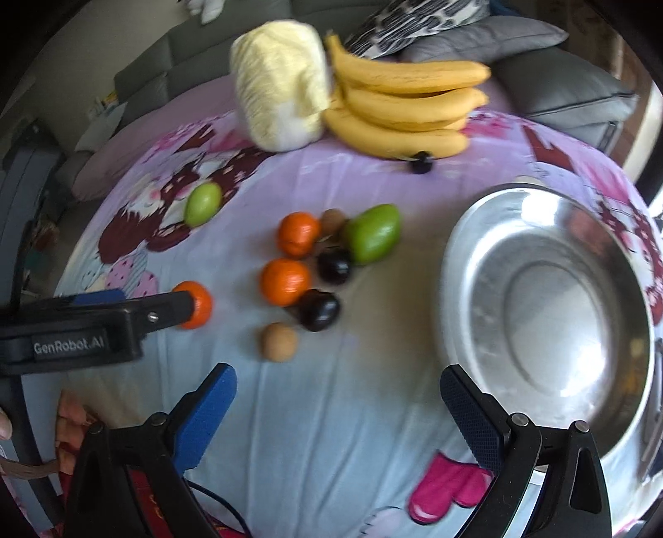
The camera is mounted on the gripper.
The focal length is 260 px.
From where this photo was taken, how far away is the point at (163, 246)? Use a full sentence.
Seen from the camera, the point at (163, 246) lies at a depth of 9.8 in.
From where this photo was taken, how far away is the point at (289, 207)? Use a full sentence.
Seen from the camera, the point at (289, 207) lies at a depth of 9.2 in.
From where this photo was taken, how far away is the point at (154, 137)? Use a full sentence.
Seen from the camera, the point at (154, 137) lies at a depth of 23.0 in.
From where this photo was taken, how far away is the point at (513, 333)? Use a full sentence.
Seen from the camera, the point at (513, 333) lies at a depth of 5.9 in.
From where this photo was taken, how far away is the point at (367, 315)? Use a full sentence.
Seen from the camera, the point at (367, 315) lies at a depth of 6.8 in.
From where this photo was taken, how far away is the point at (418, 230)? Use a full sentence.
Seen from the camera, the point at (418, 230) lies at a depth of 7.8 in.
